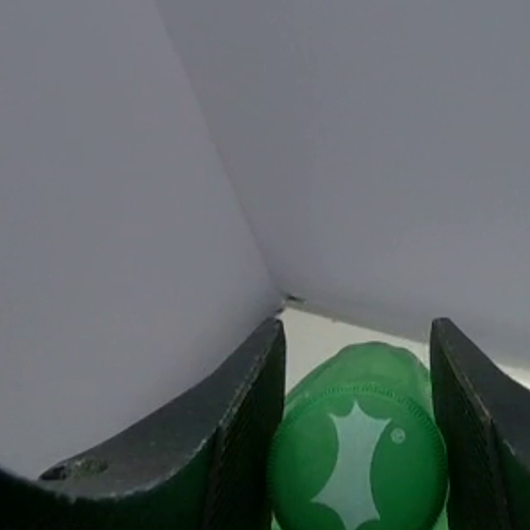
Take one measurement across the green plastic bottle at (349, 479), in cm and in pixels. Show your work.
True size: about 2.6 cm
Endpoints: (271, 484), (447, 473)
Apparent size = sqrt((447 - 271)^2 + (484 - 473)^2) = 176 px
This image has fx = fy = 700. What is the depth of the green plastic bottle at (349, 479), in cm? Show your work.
Depth = focal length * true size / apparent size = 700 * 2.6 / 176 = 10.3 cm
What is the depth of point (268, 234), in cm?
101.8
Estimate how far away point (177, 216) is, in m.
0.921
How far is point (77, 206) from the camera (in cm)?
79.9
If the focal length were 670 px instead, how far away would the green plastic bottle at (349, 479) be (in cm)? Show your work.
Depth = focal length * true size / apparent size = 670 * 2.6 / 176 = 9.9 cm
